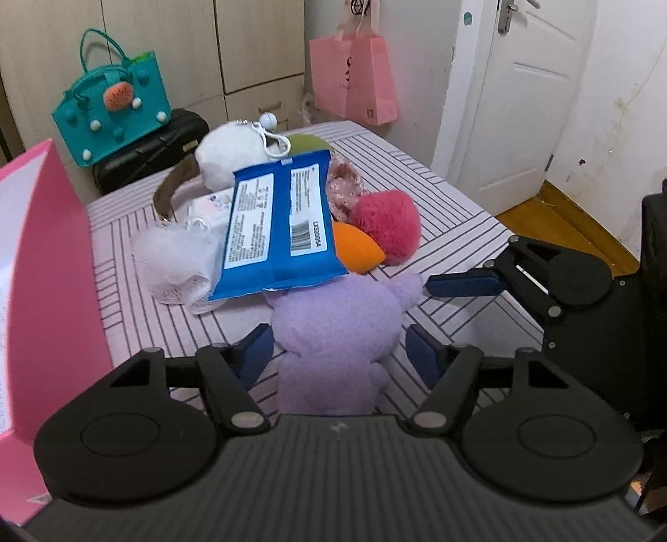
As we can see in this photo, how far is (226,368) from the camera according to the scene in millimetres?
82

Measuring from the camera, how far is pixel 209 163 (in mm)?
250

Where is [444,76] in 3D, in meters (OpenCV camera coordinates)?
(0.263, -0.441, 0.636)

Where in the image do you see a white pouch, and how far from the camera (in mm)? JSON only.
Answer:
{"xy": [234, 154], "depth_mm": 253}

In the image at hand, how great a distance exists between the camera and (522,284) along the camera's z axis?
0.16m

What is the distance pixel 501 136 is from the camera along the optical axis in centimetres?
89.3

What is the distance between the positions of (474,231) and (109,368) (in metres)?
0.32

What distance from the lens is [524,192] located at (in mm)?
1302

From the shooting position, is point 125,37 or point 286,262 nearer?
point 286,262

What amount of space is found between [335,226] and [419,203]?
0.403 ft

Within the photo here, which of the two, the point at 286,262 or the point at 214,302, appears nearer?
the point at 286,262

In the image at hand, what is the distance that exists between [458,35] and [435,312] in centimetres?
67.5

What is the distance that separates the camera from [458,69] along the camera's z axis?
617 mm

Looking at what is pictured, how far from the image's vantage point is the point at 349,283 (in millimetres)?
183

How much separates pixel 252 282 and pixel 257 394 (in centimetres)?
6.8

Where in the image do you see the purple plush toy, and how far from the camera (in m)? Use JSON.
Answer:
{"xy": [338, 334], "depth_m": 0.161}

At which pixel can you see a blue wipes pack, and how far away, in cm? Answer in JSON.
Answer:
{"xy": [279, 225], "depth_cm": 20.3}

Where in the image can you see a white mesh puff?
[175, 259]

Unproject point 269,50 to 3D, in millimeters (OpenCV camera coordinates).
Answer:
(-240, -737, 912)

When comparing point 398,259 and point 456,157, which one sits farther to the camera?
point 456,157

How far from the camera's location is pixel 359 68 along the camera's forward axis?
0.76 metres

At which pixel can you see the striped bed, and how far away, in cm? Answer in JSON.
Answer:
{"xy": [417, 175], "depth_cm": 33.6}
